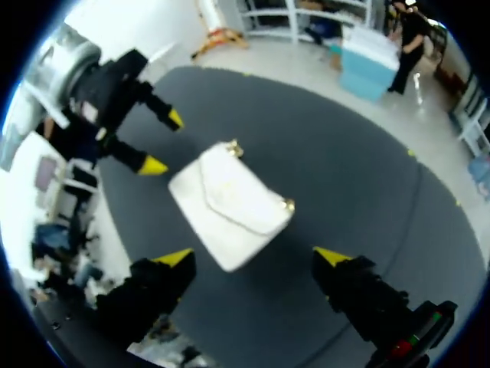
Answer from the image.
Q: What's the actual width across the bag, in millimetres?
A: Looks like 139 mm.
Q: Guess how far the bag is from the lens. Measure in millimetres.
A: Roughly 256 mm from the viewpoint.
